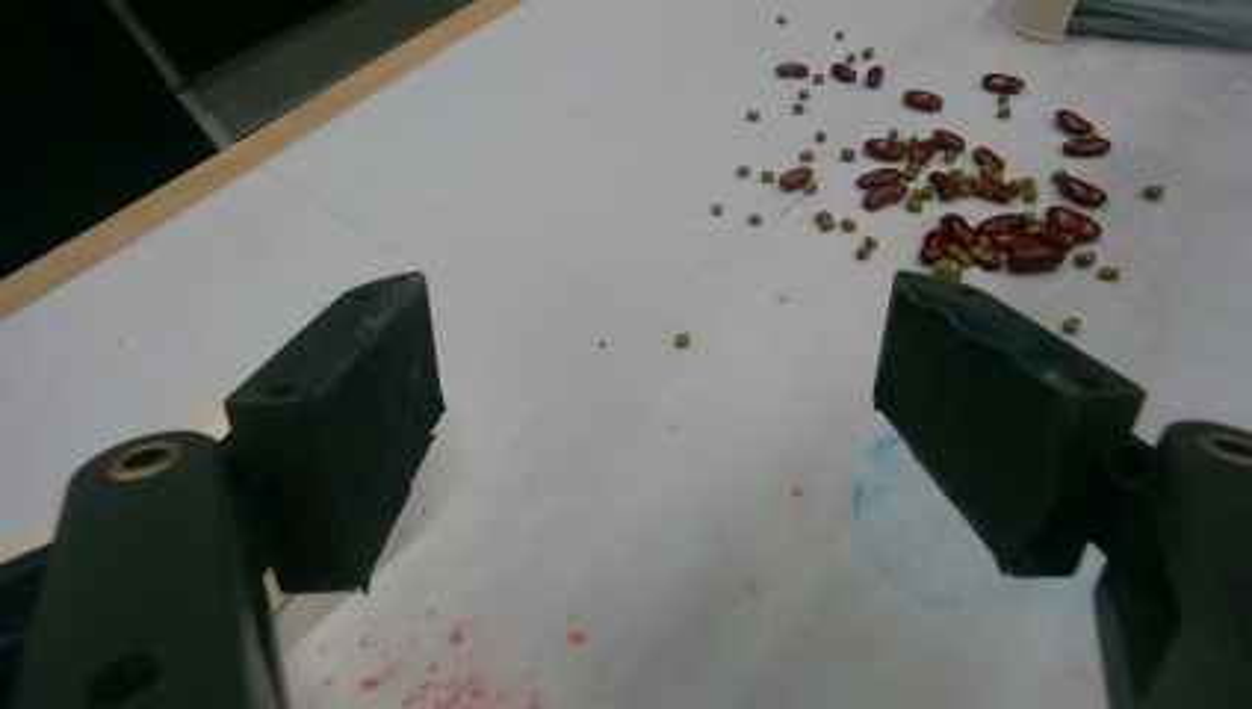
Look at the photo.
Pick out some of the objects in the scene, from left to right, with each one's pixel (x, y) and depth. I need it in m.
- red kidney bean: [798, 178]; 0.253 m
- red kidney bean: [878, 178]; 0.243 m
- red kidney bean: [881, 149]; 0.254 m
- red kidney bean: [884, 196]; 0.237 m
- red kidney bean: [919, 98]; 0.268 m
- red kidney bean: [934, 246]; 0.215 m
- red kidney bean: [946, 140]; 0.248 m
- red kidney bean: [955, 225]; 0.217 m
- red kidney bean: [999, 193]; 0.224 m
- red kidney bean: [1008, 84]; 0.263 m
- red kidney bean: [1032, 258]; 0.200 m
- red kidney bean: [1067, 119]; 0.242 m
- red kidney bean: [1070, 220]; 0.207 m
- red kidney bean: [1076, 146]; 0.232 m
- red kidney bean: [1079, 190]; 0.216 m

